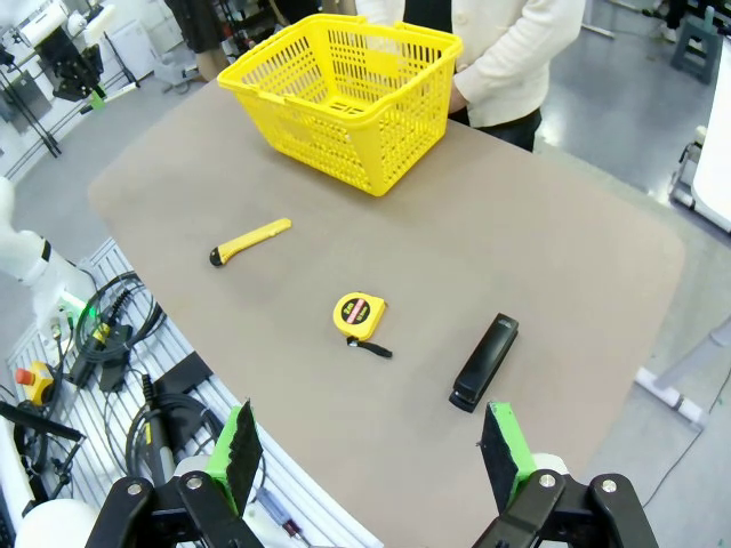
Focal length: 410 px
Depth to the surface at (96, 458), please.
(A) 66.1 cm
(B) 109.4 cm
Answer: A
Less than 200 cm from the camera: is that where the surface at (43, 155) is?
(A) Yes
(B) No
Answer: B
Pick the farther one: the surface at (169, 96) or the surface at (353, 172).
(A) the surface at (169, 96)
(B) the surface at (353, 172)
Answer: A
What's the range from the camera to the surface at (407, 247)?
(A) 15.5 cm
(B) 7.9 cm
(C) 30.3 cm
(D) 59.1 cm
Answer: D
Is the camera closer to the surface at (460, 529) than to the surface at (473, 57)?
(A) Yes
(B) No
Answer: A
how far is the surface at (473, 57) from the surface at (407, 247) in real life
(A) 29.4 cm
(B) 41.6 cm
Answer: B
